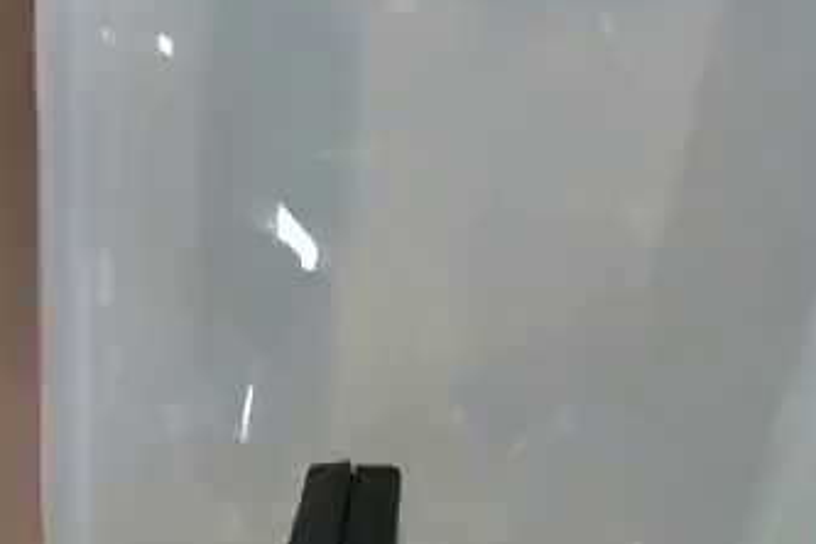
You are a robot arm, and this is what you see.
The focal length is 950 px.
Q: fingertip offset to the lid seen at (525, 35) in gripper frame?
right by 38 mm, up by 79 mm, forward by 108 mm
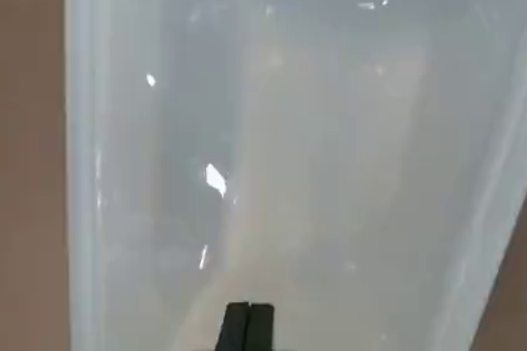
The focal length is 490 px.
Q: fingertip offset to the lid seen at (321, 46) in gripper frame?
right by 30 mm, up by 99 mm, forward by 107 mm
